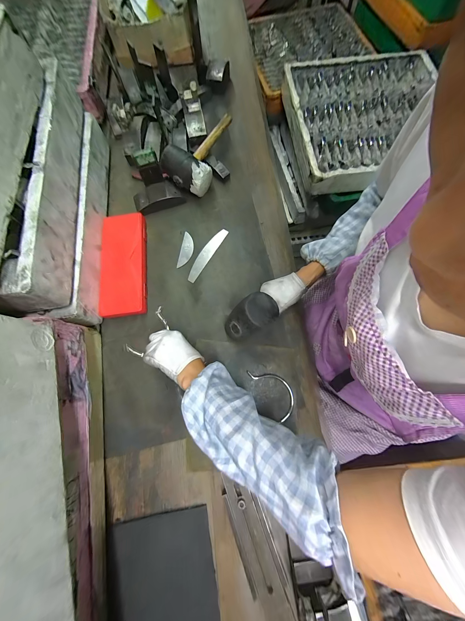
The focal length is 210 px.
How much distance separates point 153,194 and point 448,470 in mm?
663

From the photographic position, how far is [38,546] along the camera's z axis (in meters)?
0.204

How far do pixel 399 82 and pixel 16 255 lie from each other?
1353 millimetres

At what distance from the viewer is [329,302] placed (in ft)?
1.463

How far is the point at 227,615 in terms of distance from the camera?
35.1cm

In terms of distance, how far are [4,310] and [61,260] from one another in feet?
0.400

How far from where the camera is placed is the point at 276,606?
0.338 metres

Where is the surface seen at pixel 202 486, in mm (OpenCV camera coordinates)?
(-56, 332, 400)

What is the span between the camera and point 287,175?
40.29 inches

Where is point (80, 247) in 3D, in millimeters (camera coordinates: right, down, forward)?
(-309, -128, 432)

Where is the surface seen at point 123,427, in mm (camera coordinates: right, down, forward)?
(-217, 232, 421)

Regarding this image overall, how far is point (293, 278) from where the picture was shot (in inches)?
16.28

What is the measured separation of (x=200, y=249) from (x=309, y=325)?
31.7 cm

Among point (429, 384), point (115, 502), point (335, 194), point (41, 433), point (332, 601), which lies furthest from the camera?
point (335, 194)

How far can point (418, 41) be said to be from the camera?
2.968 feet

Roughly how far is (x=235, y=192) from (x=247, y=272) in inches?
9.43

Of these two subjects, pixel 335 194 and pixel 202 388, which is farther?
pixel 335 194

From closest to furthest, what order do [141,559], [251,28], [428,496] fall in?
[428,496] < [141,559] < [251,28]

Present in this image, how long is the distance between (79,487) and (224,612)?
0.328 m

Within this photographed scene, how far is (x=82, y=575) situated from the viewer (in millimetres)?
272

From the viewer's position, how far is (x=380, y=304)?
247 millimetres

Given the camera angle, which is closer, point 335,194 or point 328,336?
point 328,336

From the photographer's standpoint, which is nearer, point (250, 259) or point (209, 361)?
point (209, 361)
